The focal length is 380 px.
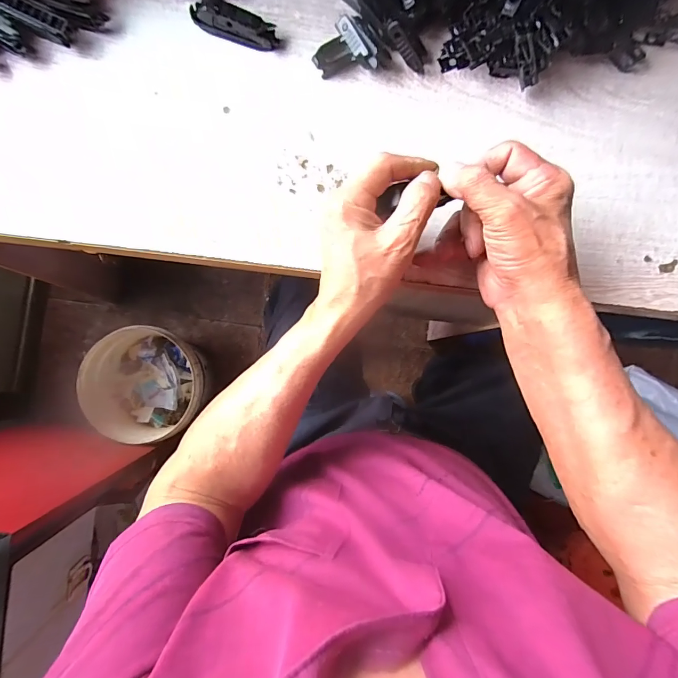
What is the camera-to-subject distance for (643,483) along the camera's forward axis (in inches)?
10.27

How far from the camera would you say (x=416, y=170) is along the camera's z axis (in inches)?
11.07

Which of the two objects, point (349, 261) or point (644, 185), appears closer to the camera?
point (349, 261)

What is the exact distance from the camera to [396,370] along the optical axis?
1.16 metres

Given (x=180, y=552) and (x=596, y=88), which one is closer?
(x=180, y=552)

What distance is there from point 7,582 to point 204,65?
0.56 metres

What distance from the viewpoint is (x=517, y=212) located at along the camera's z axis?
26.2 centimetres

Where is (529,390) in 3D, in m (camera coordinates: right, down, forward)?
(0.144, 0.041, 0.308)

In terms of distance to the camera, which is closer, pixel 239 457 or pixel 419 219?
pixel 419 219

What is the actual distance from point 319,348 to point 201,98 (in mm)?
258

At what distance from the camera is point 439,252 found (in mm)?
322

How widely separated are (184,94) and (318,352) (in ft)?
0.89

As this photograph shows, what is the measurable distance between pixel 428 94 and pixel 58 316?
3.656ft

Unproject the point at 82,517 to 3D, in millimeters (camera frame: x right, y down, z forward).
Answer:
(-370, 256, 502)

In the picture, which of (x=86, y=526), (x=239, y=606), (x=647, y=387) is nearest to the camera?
(x=239, y=606)

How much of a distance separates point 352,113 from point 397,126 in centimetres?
4.4

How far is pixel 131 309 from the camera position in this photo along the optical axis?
1043mm

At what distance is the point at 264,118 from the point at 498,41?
8.43 inches

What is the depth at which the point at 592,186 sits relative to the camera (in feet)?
1.24

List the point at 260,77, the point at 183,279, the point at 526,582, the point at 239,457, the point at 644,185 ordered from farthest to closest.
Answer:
1. the point at 183,279
2. the point at 644,185
3. the point at 260,77
4. the point at 239,457
5. the point at 526,582

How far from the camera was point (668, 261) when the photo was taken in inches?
14.98

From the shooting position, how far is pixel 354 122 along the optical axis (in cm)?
35.9

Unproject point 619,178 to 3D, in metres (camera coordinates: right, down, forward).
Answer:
(0.253, -0.147, 0.381)
